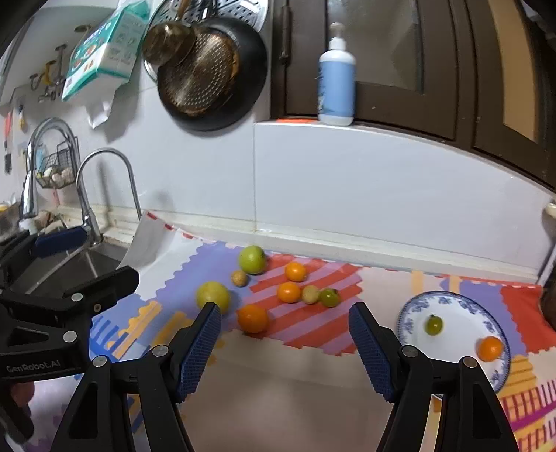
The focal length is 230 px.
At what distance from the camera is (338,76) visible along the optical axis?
0.28 meters

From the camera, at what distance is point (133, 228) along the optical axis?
528 millimetres

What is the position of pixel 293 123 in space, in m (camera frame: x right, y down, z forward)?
(0.023, -0.164, 0.337)

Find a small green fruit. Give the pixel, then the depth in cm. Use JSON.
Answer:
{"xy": [434, 324], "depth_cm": 23.8}

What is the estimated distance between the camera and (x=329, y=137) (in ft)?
1.08

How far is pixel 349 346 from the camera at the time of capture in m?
0.25

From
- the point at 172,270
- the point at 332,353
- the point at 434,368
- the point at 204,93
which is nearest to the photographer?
the point at 434,368

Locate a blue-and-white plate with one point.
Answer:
(499, 373)

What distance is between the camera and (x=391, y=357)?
6.8 cm

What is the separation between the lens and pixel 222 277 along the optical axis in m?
0.37

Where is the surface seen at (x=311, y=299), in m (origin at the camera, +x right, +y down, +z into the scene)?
(0.047, 0.104, 0.310)

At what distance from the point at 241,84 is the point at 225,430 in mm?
436

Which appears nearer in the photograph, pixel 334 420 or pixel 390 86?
pixel 334 420

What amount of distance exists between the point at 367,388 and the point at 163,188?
0.52 metres

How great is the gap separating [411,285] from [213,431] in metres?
0.37

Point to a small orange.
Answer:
(491, 348)

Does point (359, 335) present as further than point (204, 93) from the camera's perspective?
No

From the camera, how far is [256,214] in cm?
42.7

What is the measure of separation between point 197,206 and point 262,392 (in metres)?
0.37

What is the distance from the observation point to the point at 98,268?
415mm
